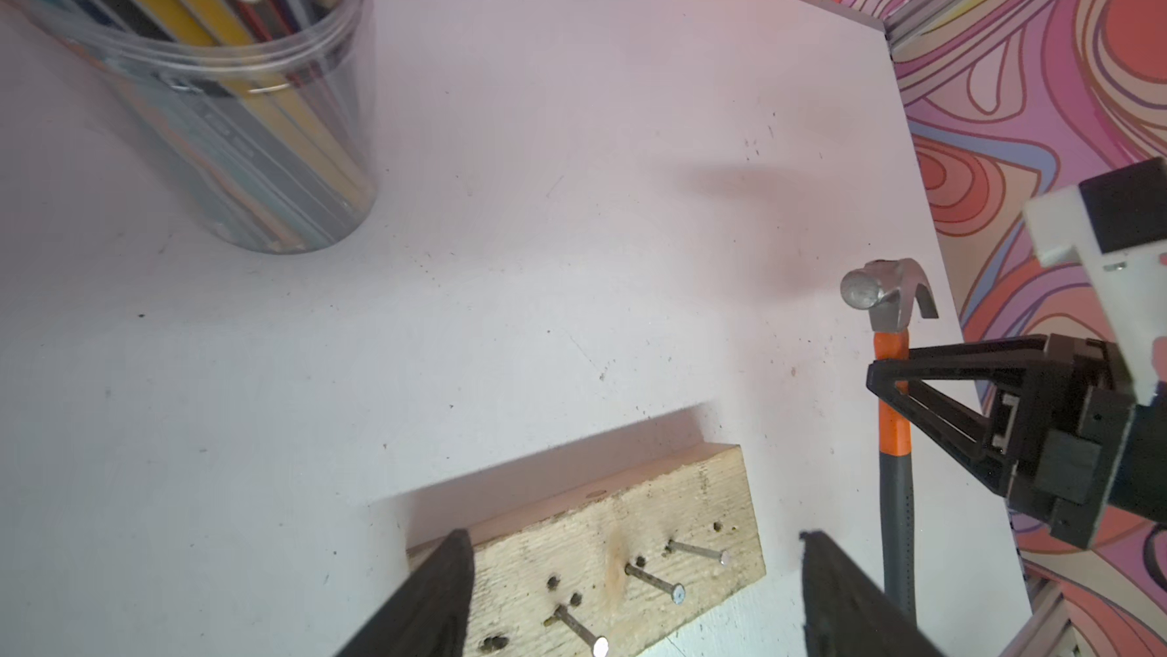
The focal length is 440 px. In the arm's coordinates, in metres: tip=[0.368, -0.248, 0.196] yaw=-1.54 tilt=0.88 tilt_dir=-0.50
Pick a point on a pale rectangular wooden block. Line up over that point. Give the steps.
Pale rectangular wooden block: at (575, 537)
Where the gripper would land: (463, 480)
Offset right in the picture ≈ 0.050 m
Offset up in the picture ≈ -0.026 m
Picture right, in the arm's axes = (cos(yaw), sin(yaw)) = (cos(-1.54), sin(-1.54)) = (0.031, -1.000)
Picture up, in the arm's axes = (-sin(yaw), cos(yaw)) = (1.000, 0.031)
Move = offset right × picture right + offset up × picture up = 0.050 × (0.031, -1.000) + (-0.026) × (1.000, 0.031) = (-0.024, -0.051) m
Goal = tip + move = (0.368, -0.248) + (-0.024, -0.051) = (0.344, -0.299) m
Distance to move = √((-0.024)² + (-0.051)²) = 0.056 m
Lined up before the move (within 0.02 m)? 0.056 ≥ 0.02, so no
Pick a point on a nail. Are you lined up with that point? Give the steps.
Nail: at (667, 587)
Where the gripper would land: (463, 480)
Offset right in the picture ≈ 0.082 m
Offset up in the picture ≈ -0.044 m
Picture right, in the arm's axes = (cos(yaw), sin(yaw)) = (cos(-1.54), sin(-1.54)) = (0.031, -1.000)
Picture up, in the arm's axes = (-sin(yaw), cos(yaw)) = (1.000, 0.031)
Move = offset right × picture right + offset up × picture up = 0.082 × (0.031, -1.000) + (-0.044) × (1.000, 0.031) = (-0.041, -0.083) m
Goal = tip + move = (0.368, -0.248) + (-0.041, -0.083) = (0.327, -0.331) m
Distance to move = √((-0.041)² + (-0.083)²) = 0.093 m
Lined up (within 0.02 m)? 0.093 ≥ 0.02, so no
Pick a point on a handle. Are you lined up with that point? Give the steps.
Handle: at (890, 343)
Where the gripper would land: (463, 480)
Offset right in the picture ≈ 0.216 m
Offset up in the picture ≈ 0.072 m
Picture right, in the arm's axes = (cos(yaw), sin(yaw)) = (cos(-1.54), sin(-1.54)) = (0.031, -1.000)
Picture up, in the arm's axes = (-sin(yaw), cos(yaw)) = (1.000, 0.031)
Move = offset right × picture right + offset up × picture up = 0.216 × (0.031, -1.000) + 0.072 × (1.000, 0.031) = (0.079, -0.214) m
Goal = tip + move = (0.368, -0.248) + (0.079, -0.214) = (0.447, -0.462) m
Distance to move = √(0.079² + (-0.214)²) = 0.228 m
Lined up (within 0.02 m)? 0.228 ≥ 0.02, so no
